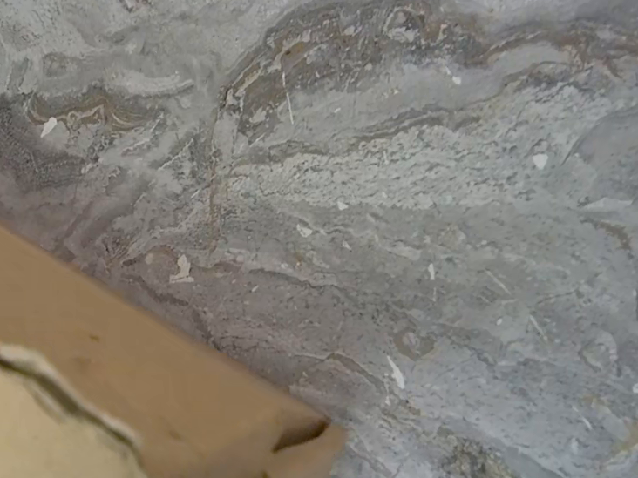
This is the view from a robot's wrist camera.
Work out how far the spot at pixel 546,4 is from the spot at pixel 138,72. Answer in meters. Answer in a sentence.
=> The Euclidean distance from the spot at pixel 546,4 to the spot at pixel 138,72 measures 0.188 meters.
what depth is the spot at pixel 385,194 at
Answer in meters. Answer in a sentence.
=> The distance from the camera to the spot at pixel 385,194 is 0.282 meters.
Camera distance of the spot at pixel 546,4? Answer in meters. Answer in a sentence.
=> The scene depth at the spot at pixel 546,4 is 0.294 meters.
What distance is there between the spot at pixel 569,158 and the spot at pixel 385,194? Answer in meters. Answer in a sentence.
=> As the crow flies, the spot at pixel 569,158 to the spot at pixel 385,194 is 0.068 meters.
How far does the camera sit from the spot at pixel 595,62? Answer in meters. Answer in a sentence.
=> The picture puts the spot at pixel 595,62 at a depth of 0.286 meters.
What's the depth of the spot at pixel 569,158 in this frame? Answer in meters. Answer in a sentence.
=> Measured from the camera, the spot at pixel 569,158 is 0.278 meters away.
Quick one: depth of the spot at pixel 138,72? Answer in meters. Answer in a sentence.
=> The distance from the camera to the spot at pixel 138,72 is 0.311 meters.
